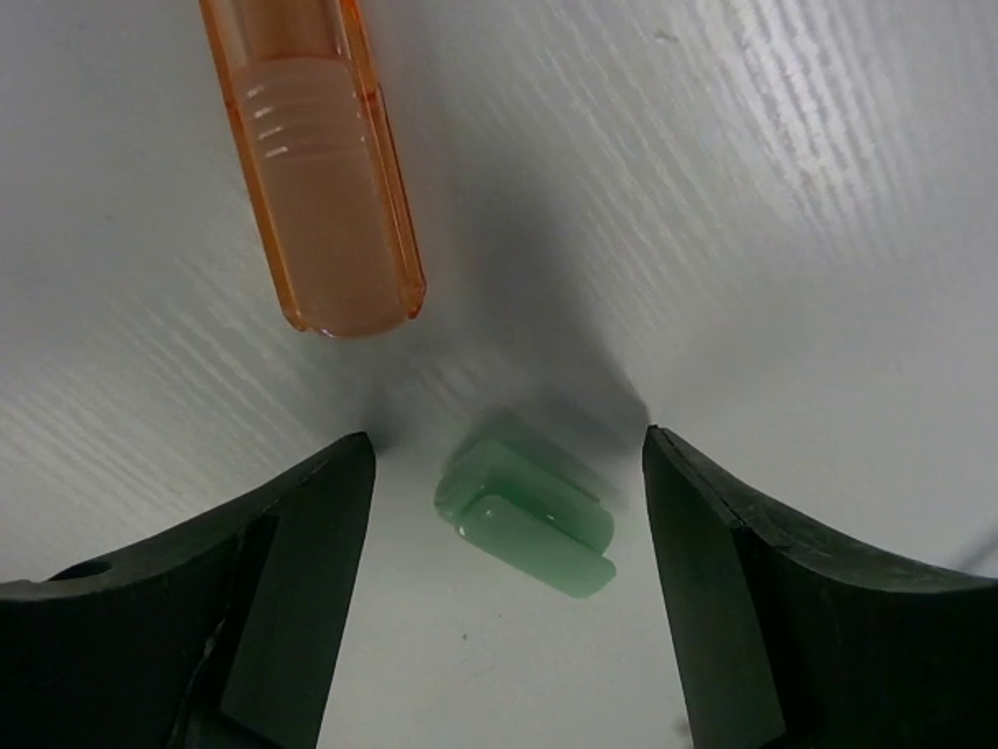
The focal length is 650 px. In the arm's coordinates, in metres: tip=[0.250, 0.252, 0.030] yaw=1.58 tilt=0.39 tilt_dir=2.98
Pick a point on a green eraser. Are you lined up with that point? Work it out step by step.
Green eraser: at (527, 521)
Where the gripper would land: (507, 441)
Error right in the picture ≈ 0.004 m
Error up in the picture ≈ -0.015 m
Picture right, in the arm's axes = (cos(yaw), sin(yaw)) = (cos(1.58), sin(1.58)) = (-0.009, 1.000)
Picture up, in the arm's axes = (-sin(yaw), cos(yaw)) = (-1.000, -0.009)
Move = error right × picture right + error up × picture up = 0.004 × (-0.009, 1.000) + (-0.015) × (-1.000, -0.009) = (0.015, 0.004) m
New position = tip + move = (0.250, 0.252) + (0.015, 0.004) = (0.265, 0.256) m
Distance to move = √(0.015² + 0.004²) = 0.016 m
Lined up (within 0.02 m)? 0.016 < 0.02, so yes
